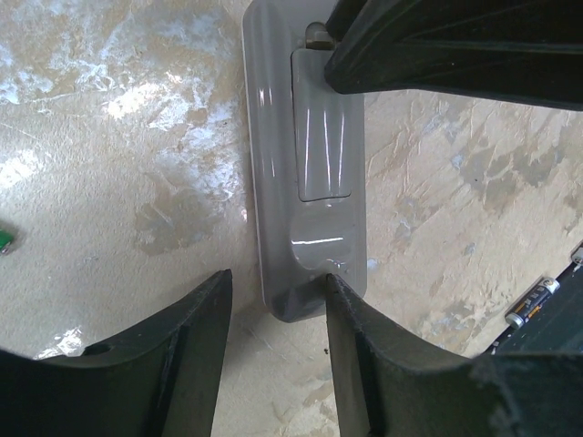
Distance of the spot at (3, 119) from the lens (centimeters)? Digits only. 11.9
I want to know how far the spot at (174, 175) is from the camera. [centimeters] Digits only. 14.2
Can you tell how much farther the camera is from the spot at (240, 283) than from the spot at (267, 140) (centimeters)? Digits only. 2.3
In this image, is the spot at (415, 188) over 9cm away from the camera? yes
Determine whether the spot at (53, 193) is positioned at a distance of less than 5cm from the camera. no
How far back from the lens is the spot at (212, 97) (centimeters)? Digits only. 14.2
